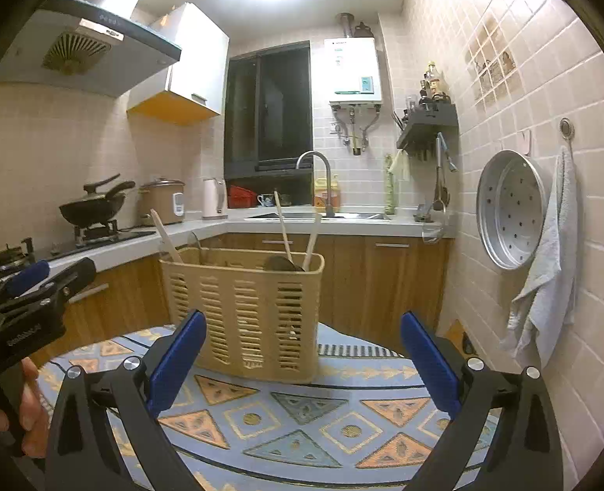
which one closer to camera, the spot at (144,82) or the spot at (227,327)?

I'd say the spot at (227,327).

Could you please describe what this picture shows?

A kitchen with wooden cabinets and tiled walls is seen from behind a gripper's jaws, with a slotted basket holding utensils on a patterned cloth in front.

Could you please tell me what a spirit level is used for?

A spirit level is used to check whether a surface is perfectly horizontal or vertical.

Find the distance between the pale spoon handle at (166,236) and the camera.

The depth is 238 millimetres.

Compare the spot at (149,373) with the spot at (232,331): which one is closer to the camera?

It's the spot at (149,373).

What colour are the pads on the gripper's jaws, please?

The pads are blue.

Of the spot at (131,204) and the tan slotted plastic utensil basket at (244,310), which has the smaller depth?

The tan slotted plastic utensil basket at (244,310).

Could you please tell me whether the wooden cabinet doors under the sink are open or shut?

They are shut.

